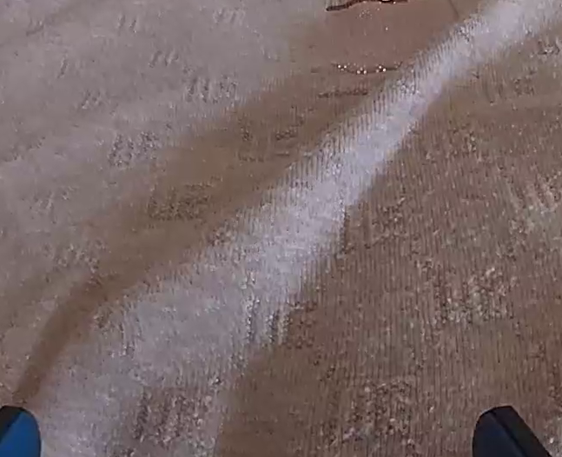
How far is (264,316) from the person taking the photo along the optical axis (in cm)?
15.9

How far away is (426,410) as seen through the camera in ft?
0.439

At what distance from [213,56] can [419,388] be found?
202mm

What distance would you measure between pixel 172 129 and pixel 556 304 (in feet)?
0.581

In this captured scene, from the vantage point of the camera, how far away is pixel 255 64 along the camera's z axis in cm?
26.2

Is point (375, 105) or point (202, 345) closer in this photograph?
point (202, 345)

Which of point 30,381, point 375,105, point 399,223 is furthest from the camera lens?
point 375,105

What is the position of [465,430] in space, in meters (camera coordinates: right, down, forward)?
(0.049, 0.052, 0.127)

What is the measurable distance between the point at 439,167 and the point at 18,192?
18.4 cm

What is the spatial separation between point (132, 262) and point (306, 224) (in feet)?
0.200

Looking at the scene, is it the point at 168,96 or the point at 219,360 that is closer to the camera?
the point at 219,360

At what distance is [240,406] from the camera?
144 millimetres

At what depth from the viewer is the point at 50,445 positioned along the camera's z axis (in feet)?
0.443

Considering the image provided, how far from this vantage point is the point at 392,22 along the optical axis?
274 mm

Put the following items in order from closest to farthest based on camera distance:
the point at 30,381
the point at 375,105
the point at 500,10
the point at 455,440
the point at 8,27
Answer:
1. the point at 455,440
2. the point at 30,381
3. the point at 375,105
4. the point at 500,10
5. the point at 8,27

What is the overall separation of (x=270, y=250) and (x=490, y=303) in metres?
0.070

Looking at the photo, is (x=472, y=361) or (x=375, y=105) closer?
(x=472, y=361)

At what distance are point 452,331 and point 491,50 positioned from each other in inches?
5.59

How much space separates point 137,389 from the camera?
14.8cm

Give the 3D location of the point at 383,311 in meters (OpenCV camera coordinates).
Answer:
(0.031, 0.025, 0.157)

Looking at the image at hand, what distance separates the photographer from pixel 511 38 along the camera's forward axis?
225 mm

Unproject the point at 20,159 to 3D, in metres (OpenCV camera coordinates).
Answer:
(-0.130, -0.036, 0.245)

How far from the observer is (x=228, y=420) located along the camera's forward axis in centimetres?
14.2
